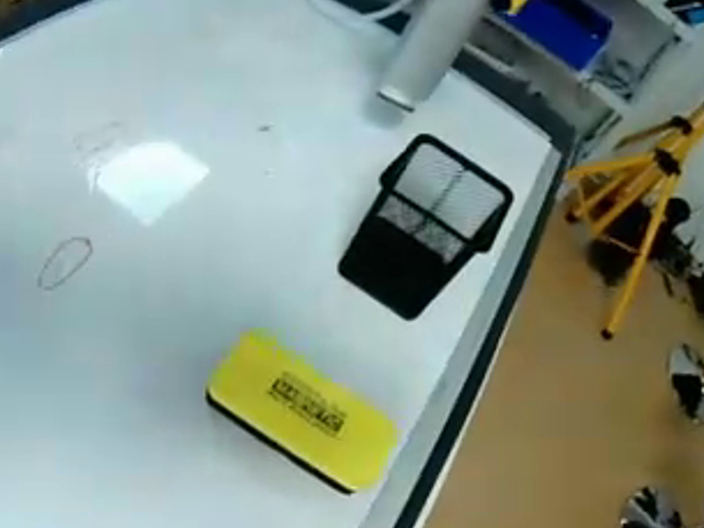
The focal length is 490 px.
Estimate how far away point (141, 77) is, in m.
0.37
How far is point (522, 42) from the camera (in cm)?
177.8
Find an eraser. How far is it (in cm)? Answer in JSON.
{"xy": [303, 411], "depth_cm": 26.9}
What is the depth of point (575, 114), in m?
1.93
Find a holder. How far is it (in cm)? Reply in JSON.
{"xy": [428, 220], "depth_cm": 28.5}
